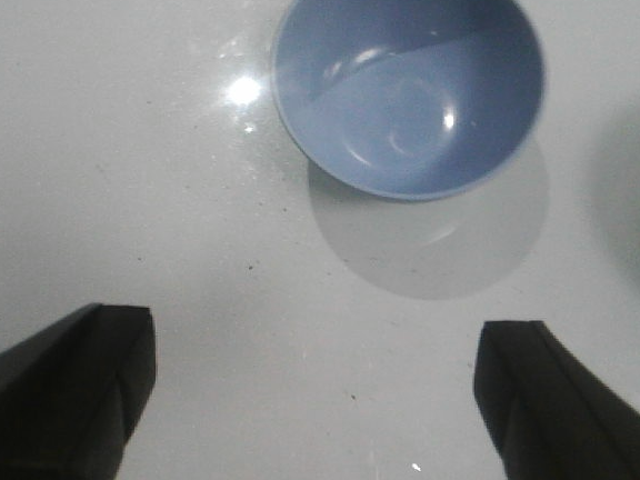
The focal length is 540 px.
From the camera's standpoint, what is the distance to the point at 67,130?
0.331 metres

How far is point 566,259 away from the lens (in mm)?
296

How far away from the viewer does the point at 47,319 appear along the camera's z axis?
0.305 metres

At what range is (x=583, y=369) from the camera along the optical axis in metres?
0.091

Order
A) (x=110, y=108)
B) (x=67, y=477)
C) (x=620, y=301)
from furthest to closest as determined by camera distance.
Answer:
1. (x=110, y=108)
2. (x=620, y=301)
3. (x=67, y=477)

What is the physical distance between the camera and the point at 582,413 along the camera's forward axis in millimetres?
81

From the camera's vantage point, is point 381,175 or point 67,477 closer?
point 67,477

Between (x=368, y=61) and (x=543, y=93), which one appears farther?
(x=368, y=61)

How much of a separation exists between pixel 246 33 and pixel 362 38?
3.03 inches

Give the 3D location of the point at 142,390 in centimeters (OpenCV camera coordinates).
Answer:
(-3.3, 2.8, 10.3)

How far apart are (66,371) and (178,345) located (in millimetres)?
217

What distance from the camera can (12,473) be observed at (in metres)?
0.069

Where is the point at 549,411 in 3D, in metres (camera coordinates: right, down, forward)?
(0.034, 0.025, 0.081)

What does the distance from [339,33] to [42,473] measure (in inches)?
11.04

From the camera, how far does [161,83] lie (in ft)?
1.098

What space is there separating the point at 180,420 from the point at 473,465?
151 mm

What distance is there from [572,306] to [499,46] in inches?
5.66

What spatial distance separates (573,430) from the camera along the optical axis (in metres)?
0.078

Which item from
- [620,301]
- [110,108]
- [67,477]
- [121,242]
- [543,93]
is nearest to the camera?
[67,477]

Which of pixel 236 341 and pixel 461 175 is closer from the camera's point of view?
pixel 461 175

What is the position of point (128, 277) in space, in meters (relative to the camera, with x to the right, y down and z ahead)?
(-0.107, 0.021, 0.308)

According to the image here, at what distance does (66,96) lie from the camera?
33.6 cm

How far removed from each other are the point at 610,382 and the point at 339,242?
0.514 feet
